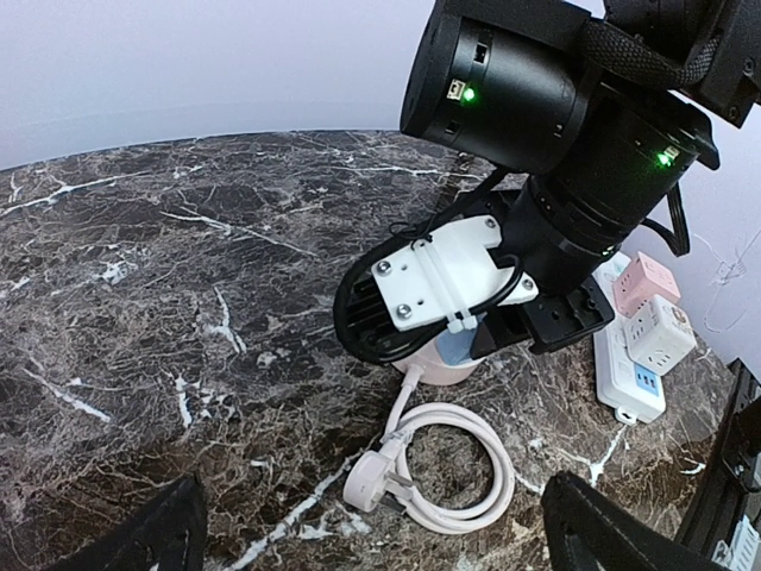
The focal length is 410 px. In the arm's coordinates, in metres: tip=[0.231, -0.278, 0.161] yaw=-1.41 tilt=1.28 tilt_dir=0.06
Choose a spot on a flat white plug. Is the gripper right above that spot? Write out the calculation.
Flat white plug: pixel (378, 483)
Spot straight below the gripper: below the picture
Error right in the picture ≈ 0.036 m
Error up in the picture ≈ 0.053 m
Picture right, in the arm's axes = (cos(yaw), sin(yaw)) = (cos(-1.41), sin(-1.41)) = (0.160, -0.987)
Picture up, in the arm's axes = (-sin(yaw), cos(yaw)) = (0.987, 0.160)
Move = error right × picture right + error up × picture up = 0.036 × (0.160, -0.987) + 0.053 × (0.987, 0.160) = (0.058, -0.027) m
New position = tip + move = (0.231, -0.278) + (0.058, -0.027) = (0.289, -0.305) m
Length of the move = √(0.058² + (-0.027)²) = 0.064 m
Lined up (within 0.02 m)? 0.064 ≥ 0.02, so no
